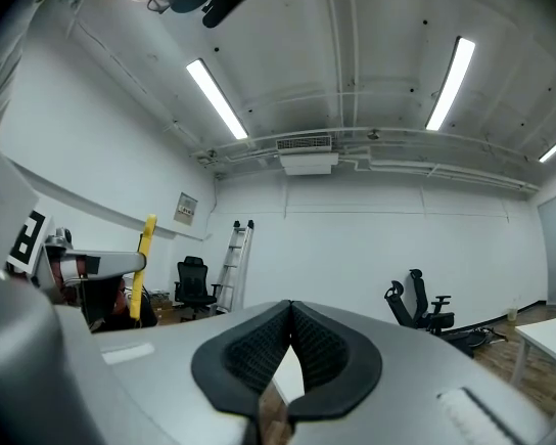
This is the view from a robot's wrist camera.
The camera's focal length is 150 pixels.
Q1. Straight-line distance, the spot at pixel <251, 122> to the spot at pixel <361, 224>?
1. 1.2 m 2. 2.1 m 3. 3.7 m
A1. 3

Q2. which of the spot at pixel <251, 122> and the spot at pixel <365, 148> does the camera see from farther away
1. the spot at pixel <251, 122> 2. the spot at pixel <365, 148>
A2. 1

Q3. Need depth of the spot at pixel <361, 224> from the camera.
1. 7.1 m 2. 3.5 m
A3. 2

